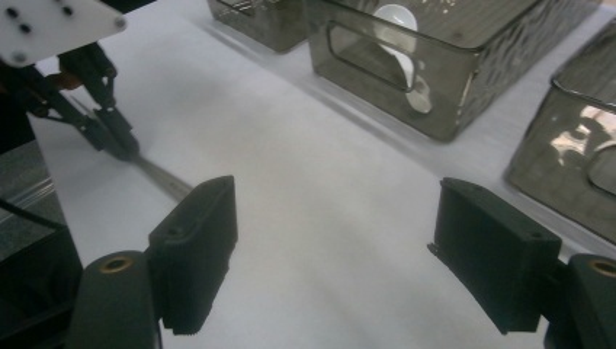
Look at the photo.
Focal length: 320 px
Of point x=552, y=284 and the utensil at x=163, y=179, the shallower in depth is point x=552, y=284.
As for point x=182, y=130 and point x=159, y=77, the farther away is point x=159, y=77.
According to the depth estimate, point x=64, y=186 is 0.258 metres from the camera.
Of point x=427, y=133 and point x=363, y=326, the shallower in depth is point x=363, y=326.
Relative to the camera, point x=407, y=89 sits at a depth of 0.222 metres.
